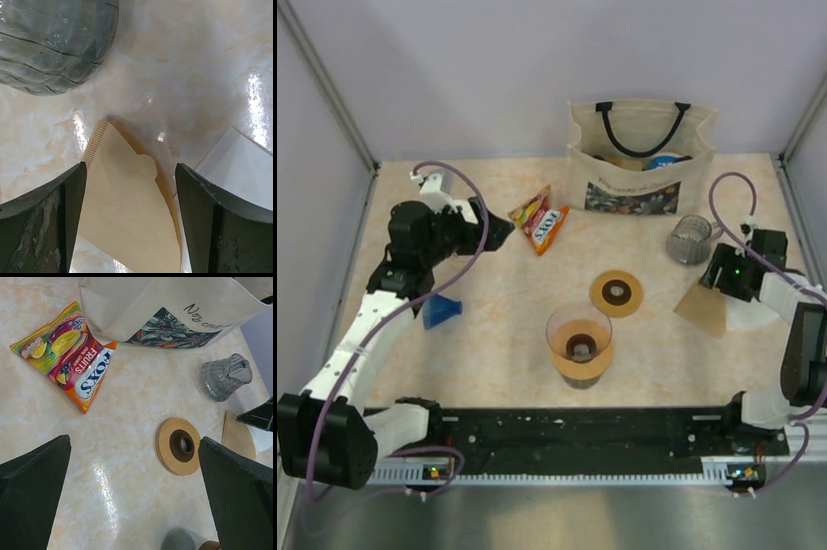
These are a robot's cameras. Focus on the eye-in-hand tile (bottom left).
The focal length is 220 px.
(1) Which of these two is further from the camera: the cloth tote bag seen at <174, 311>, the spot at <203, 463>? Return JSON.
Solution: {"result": "cloth tote bag seen at <174, 311>"}
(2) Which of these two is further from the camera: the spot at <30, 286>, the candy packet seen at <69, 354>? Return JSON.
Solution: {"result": "spot at <30, 286>"}
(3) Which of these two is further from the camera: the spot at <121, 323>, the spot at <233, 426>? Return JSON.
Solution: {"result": "spot at <233, 426>"}
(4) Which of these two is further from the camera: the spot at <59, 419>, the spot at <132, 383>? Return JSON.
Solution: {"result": "spot at <132, 383>"}
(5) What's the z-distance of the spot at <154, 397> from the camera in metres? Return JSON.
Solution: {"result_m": 0.478}
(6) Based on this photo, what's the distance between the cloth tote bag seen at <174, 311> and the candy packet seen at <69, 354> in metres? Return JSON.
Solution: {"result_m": 0.179}
